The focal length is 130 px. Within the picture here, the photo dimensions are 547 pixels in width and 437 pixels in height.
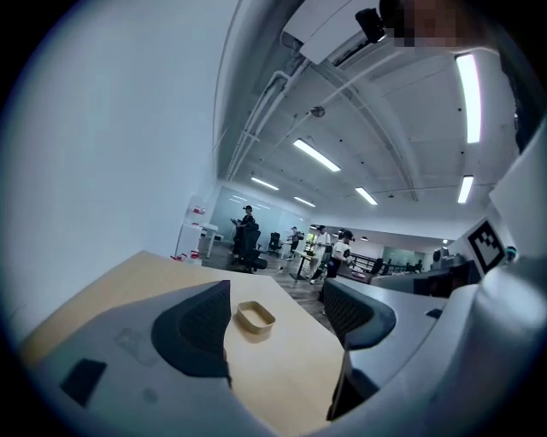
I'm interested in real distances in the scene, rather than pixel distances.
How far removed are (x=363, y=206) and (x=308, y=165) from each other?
9.222ft

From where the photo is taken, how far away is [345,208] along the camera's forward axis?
16.515 ft

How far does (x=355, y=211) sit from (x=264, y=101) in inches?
194.87

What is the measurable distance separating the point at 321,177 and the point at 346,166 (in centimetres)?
116.7

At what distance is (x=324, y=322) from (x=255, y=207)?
423.0 centimetres

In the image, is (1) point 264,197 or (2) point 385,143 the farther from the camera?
(1) point 264,197

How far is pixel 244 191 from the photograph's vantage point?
4815 millimetres

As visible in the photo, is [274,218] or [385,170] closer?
[385,170]

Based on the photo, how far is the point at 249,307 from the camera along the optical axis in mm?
502

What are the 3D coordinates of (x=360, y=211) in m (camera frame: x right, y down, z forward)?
(3.392, -0.279, 4.566)

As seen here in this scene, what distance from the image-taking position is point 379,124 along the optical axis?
1358 millimetres

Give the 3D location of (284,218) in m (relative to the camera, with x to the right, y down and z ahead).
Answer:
(0.388, 0.028, 5.265)

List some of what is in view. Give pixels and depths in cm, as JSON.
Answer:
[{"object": "tan tray", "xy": [255, 318], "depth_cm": 44.5}]

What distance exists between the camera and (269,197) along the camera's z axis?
5104 millimetres

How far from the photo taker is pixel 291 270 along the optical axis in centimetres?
361.9

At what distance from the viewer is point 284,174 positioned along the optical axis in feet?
16.904

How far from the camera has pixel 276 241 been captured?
504.1 cm

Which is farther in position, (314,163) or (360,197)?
(360,197)
